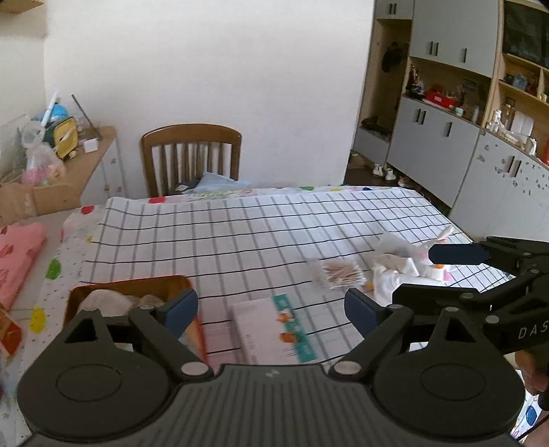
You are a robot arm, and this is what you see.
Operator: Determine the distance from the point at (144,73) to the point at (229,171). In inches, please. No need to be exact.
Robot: 24 in
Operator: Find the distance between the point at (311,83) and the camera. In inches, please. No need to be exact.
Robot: 46 in
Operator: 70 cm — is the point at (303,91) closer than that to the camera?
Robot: no
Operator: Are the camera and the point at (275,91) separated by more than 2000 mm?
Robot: no
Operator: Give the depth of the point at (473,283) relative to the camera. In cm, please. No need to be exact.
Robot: 44 cm
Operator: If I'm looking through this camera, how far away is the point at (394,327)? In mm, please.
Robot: 75 mm
